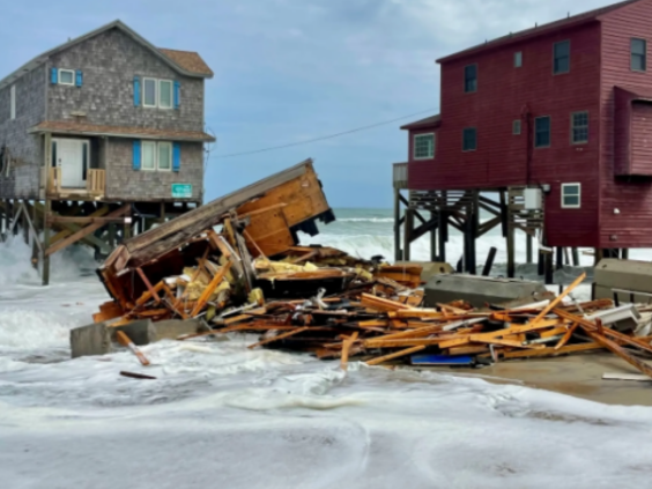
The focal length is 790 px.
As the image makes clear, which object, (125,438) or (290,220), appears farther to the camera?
(290,220)

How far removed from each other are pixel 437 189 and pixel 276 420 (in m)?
26.6

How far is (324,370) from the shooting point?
10.4m

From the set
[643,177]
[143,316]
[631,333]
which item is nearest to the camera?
[631,333]

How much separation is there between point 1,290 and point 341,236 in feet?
133

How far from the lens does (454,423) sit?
292 inches

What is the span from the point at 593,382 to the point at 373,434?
3370 mm

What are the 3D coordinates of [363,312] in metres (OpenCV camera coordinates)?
(0.60, 1.09, 12.65)

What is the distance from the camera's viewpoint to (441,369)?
10.4 meters

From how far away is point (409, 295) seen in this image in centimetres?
1595

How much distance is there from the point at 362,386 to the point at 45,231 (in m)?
23.3

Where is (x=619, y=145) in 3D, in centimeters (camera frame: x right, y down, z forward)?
(977, -331, 2626)

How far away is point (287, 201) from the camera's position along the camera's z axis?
18979 millimetres

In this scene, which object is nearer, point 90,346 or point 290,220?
point 90,346

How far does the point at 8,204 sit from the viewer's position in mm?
37953

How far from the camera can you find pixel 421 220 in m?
36.5

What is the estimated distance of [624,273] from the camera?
16005 mm

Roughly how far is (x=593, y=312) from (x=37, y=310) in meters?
15.3

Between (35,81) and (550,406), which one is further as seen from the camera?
(35,81)

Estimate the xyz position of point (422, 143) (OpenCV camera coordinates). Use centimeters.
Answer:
(420, -437, 3433)

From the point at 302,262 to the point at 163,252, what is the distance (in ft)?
11.0

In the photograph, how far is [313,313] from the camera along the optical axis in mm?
12724

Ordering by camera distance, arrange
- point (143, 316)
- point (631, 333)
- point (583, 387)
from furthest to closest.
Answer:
point (143, 316) → point (631, 333) → point (583, 387)
